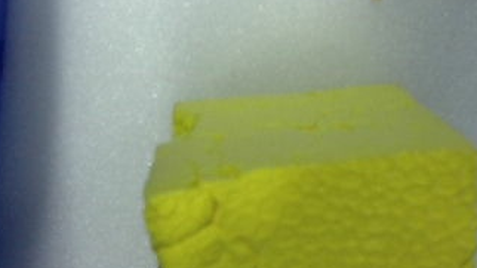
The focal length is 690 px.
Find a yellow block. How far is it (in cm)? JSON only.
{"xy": [313, 218], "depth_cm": 12.1}
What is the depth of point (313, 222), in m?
0.121
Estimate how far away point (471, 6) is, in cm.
19.1
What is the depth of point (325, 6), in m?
0.192
